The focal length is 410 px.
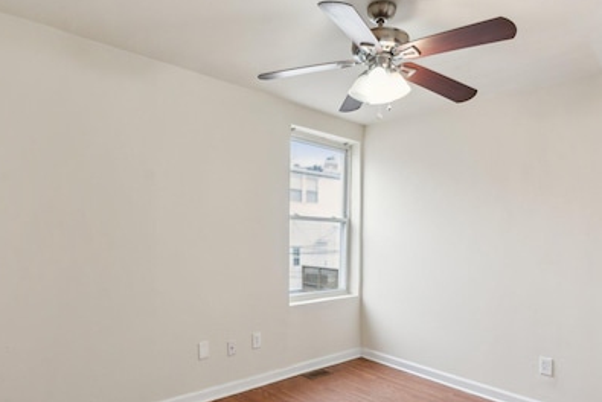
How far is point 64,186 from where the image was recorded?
236 cm

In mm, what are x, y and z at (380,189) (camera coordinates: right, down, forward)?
(769, -93, 3984)

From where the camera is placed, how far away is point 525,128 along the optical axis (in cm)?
306

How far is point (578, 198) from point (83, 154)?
125 inches

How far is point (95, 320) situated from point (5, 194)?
87cm

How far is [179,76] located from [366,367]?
2939 millimetres

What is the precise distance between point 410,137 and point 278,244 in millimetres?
1558

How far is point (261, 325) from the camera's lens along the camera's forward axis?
10.6ft

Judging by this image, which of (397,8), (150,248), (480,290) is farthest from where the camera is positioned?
(480,290)

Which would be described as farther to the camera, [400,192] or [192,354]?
[400,192]

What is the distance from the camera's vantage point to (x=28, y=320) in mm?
2187

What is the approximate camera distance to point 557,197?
2.85 metres

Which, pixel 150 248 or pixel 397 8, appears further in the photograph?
pixel 150 248

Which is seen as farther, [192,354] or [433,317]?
[433,317]

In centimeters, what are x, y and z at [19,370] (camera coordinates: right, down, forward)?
(-156, 94, 214)

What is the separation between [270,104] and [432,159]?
1.46 metres

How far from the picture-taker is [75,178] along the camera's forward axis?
240cm

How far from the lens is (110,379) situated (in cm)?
245

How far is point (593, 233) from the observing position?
2674 mm

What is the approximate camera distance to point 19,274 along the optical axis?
2179mm

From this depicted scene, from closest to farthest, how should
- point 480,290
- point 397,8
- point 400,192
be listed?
1. point 397,8
2. point 480,290
3. point 400,192

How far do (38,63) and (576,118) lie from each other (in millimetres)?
3361

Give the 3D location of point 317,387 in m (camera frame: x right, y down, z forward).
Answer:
(0.14, 1.54, 3.19)
